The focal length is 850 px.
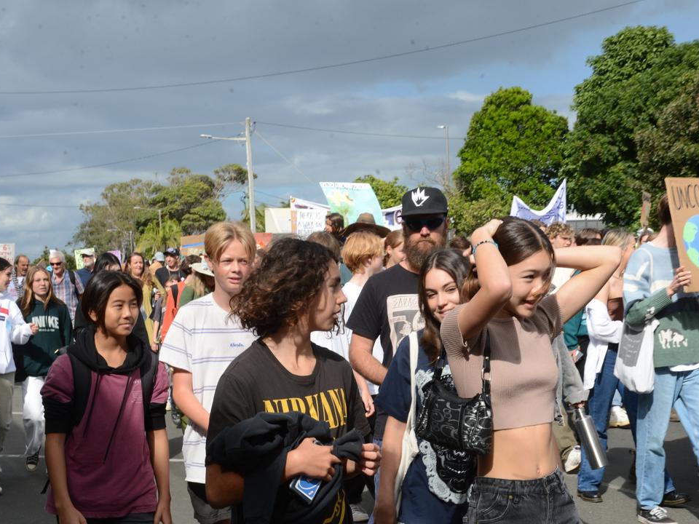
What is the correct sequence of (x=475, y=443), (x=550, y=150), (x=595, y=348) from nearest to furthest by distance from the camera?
(x=475, y=443)
(x=595, y=348)
(x=550, y=150)

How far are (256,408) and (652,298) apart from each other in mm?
3533

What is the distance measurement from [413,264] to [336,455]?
243 centimetres

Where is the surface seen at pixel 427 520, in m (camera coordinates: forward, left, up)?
(3.23, -0.30, -0.99)

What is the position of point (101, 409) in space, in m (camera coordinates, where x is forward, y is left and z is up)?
(3.71, 1.07, -0.64)

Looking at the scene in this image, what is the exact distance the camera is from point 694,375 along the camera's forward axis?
5.47 m

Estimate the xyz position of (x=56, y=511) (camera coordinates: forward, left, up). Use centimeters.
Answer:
(361, 123, -104)

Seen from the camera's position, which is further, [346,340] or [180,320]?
[346,340]

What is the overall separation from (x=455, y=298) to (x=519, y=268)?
0.70 m

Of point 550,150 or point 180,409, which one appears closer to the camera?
point 180,409

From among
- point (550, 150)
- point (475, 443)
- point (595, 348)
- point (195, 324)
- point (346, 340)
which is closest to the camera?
point (475, 443)

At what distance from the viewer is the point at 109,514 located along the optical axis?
11.9 ft

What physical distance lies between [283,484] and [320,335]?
3.02 m

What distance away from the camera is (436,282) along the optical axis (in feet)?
11.9

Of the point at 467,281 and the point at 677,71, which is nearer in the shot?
the point at 467,281

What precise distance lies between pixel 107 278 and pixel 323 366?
5.37 feet

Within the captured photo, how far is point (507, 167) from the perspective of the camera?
183 ft

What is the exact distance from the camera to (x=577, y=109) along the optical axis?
141 ft

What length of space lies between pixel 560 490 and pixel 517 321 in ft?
2.02

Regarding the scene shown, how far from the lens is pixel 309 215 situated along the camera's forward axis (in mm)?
23442

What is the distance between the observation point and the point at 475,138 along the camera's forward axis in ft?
188

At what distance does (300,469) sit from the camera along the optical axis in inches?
90.3

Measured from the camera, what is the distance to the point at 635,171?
3953 centimetres
